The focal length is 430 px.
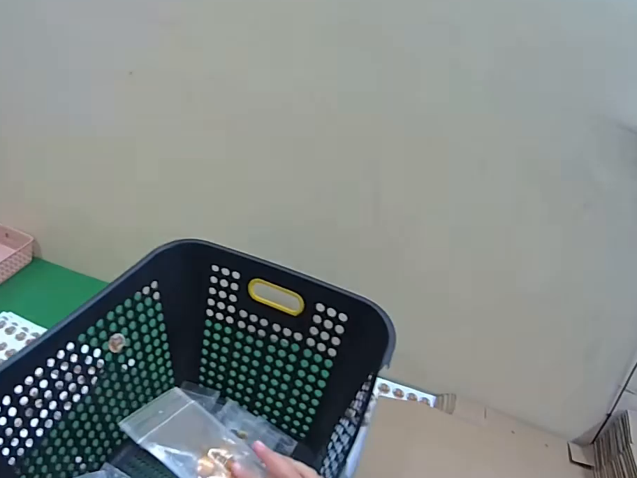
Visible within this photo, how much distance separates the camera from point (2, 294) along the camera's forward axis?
3.267ft

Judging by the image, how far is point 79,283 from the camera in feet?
3.64

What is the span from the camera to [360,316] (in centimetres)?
67.8

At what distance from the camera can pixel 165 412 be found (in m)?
0.32

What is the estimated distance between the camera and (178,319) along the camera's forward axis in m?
0.78

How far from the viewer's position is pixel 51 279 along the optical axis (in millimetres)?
1092

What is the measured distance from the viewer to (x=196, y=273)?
0.76m

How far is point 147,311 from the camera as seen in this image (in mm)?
709

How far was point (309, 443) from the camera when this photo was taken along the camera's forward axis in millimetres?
780
